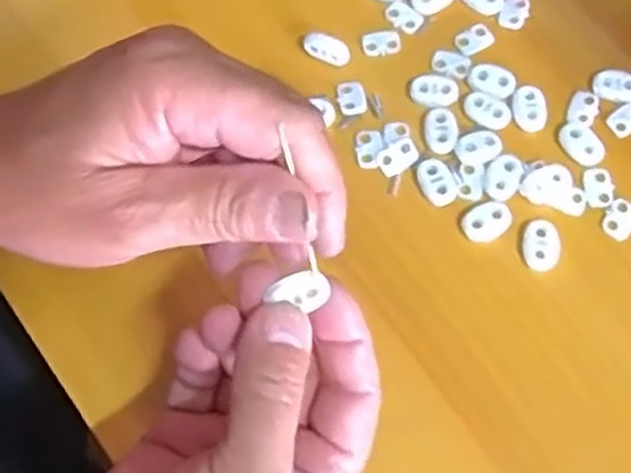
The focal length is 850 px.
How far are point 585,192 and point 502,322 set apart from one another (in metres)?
0.073

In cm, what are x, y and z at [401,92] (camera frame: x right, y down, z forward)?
(4.1, -6.8, 40.0)

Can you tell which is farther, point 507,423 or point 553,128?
point 553,128

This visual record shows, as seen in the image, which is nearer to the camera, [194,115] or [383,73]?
[194,115]

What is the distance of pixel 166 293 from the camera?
37.3cm

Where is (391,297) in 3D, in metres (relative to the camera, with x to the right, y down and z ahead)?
(0.034, 0.027, 0.378)

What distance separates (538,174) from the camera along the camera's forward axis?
14.84 inches

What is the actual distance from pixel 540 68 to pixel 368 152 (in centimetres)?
9.4

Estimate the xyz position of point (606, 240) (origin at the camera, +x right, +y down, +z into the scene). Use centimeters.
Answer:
(13.1, 0.2, 37.4)

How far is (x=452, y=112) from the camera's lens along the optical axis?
1.290 feet

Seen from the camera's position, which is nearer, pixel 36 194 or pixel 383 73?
pixel 36 194

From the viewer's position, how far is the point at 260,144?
25.7cm

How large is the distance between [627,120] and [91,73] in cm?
25.3

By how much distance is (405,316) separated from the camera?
375 millimetres

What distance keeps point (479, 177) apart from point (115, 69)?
0.187 m

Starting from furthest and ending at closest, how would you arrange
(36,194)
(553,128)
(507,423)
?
(553,128)
(507,423)
(36,194)

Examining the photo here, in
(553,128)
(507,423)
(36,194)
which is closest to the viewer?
(36,194)

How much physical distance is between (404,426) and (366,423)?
0.059 metres

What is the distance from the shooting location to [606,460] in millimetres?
338

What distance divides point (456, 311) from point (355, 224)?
0.198 ft

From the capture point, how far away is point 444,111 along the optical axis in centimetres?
39.2

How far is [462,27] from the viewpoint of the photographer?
412 mm

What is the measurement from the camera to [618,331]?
1.187 feet
